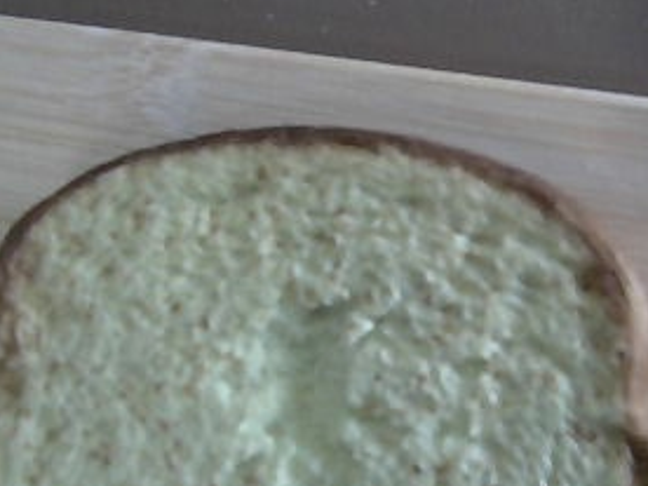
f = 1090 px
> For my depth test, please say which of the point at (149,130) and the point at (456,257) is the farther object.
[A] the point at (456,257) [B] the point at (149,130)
[B] the point at (149,130)
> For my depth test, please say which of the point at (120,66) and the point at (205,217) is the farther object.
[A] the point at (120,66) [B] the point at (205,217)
[A] the point at (120,66)
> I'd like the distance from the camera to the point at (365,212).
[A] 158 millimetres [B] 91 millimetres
[A] 158 millimetres
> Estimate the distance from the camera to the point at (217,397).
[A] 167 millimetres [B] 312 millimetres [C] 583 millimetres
[A] 167 millimetres
